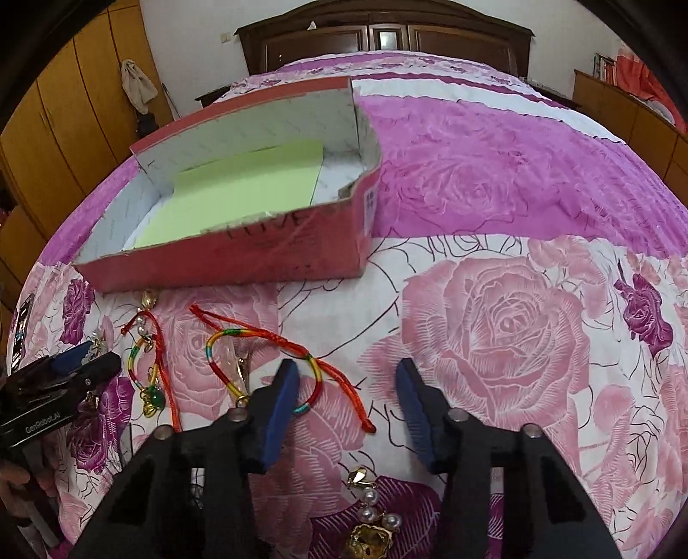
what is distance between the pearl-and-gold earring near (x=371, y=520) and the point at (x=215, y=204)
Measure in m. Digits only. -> 0.264
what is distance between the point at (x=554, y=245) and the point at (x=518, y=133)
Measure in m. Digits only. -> 0.233
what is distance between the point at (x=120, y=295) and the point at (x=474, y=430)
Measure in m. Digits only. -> 0.263
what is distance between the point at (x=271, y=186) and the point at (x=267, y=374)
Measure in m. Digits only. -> 0.172
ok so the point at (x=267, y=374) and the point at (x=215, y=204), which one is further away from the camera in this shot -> point at (x=215, y=204)
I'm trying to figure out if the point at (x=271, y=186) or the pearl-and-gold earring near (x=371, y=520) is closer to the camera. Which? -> pearl-and-gold earring near (x=371, y=520)
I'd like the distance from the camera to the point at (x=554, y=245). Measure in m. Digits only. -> 0.141
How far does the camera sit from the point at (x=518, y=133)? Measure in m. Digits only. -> 0.249
